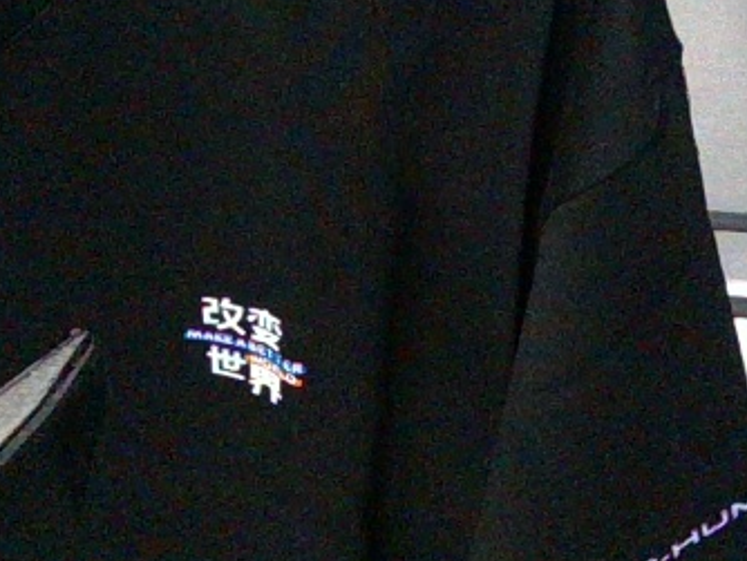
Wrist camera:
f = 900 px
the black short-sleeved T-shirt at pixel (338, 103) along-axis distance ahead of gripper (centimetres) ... 16.7
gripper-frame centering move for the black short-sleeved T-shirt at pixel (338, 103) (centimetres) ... 2.2 to the left / 4.0 down
